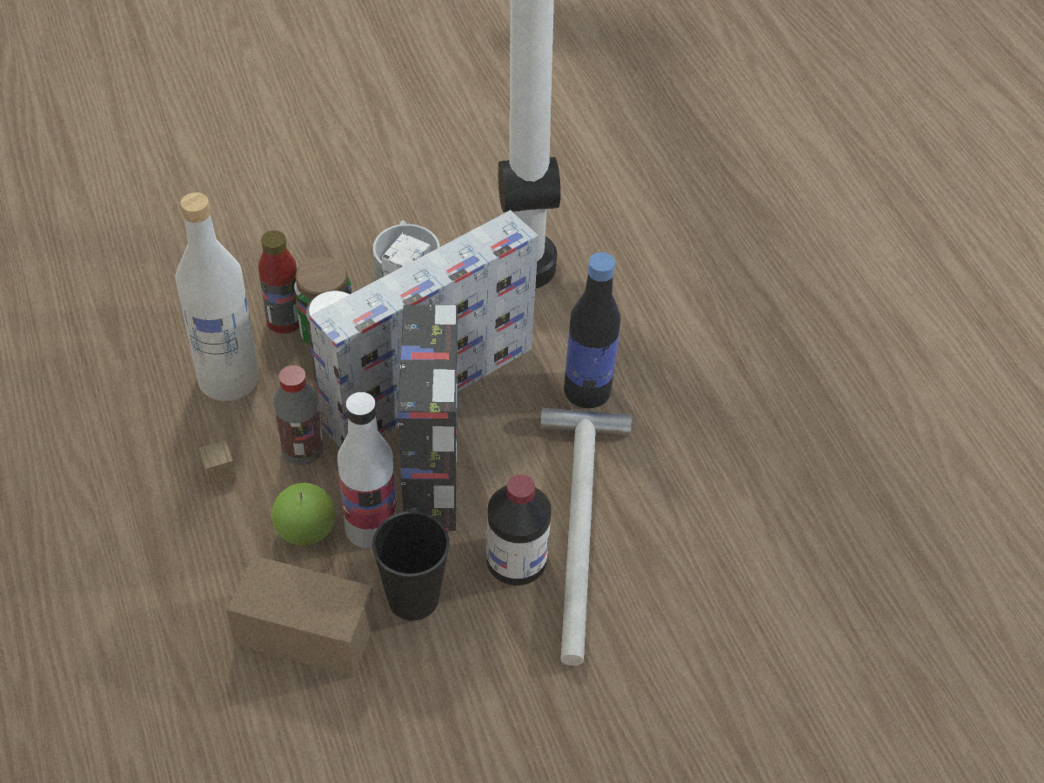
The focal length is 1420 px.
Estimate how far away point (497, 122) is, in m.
2.114
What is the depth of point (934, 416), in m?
1.791
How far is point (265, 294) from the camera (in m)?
1.789
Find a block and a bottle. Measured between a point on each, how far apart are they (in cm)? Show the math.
Block: pixel (217, 462), depth ≈ 166.7 cm
Bottle: pixel (297, 418), depth ≈ 163.7 cm
Difference across the image ≈ 11.2 cm
Depth difference = 166.7 - 163.7 = 3.0 cm
Distance = √(difference across the image² + depth difference²) = √(11.2² + 3.0²) = 11.6 cm
